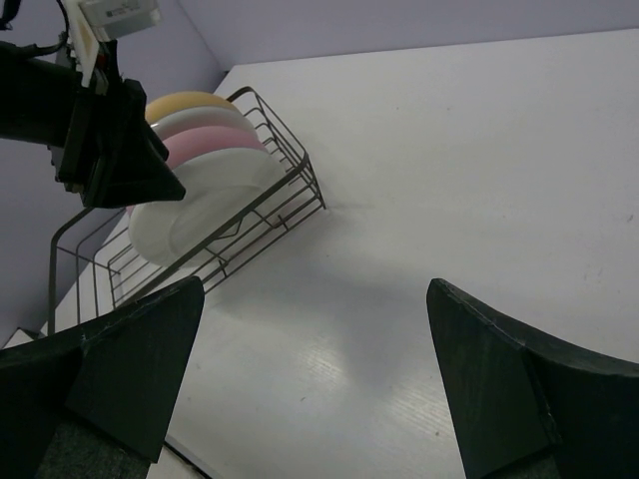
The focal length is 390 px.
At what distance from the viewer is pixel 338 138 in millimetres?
634

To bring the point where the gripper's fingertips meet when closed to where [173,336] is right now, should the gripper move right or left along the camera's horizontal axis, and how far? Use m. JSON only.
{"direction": "left", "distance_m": 0.043}

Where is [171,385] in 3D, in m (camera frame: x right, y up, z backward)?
(-0.049, -0.047, -0.122)

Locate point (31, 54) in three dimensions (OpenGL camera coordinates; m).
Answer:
(-0.191, 0.117, -0.249)

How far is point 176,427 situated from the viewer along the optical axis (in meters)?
0.474

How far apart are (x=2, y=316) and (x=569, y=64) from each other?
3.252ft

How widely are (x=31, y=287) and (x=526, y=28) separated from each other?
943mm

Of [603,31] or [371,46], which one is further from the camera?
[371,46]

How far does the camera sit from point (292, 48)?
0.813m

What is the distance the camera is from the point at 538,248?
1.336 feet

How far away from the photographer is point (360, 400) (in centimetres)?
40.0

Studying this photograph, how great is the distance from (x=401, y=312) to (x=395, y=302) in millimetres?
14

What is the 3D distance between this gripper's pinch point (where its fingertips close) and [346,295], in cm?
32.6

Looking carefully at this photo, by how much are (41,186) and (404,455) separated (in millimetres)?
742

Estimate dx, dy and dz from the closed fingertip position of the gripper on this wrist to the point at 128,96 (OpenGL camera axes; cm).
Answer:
(-13.1, 11.5, -11.6)

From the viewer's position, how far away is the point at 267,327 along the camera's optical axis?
0.496 m

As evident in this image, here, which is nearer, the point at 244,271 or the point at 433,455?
the point at 433,455

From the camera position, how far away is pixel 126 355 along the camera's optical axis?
0.095 m

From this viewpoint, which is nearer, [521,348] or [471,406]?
[521,348]

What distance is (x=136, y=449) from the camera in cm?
10.0

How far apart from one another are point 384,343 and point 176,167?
0.934ft

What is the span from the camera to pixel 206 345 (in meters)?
0.521

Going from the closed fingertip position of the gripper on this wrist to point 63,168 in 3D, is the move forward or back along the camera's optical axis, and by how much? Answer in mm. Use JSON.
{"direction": "forward", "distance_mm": 125}

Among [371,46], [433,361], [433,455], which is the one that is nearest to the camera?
[433,455]

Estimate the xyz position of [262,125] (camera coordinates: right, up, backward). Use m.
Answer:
(-0.118, 0.198, -0.696)

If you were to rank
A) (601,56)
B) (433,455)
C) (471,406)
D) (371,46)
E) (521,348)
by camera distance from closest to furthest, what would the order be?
(521,348) → (471,406) → (433,455) → (601,56) → (371,46)

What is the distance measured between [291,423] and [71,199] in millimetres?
621
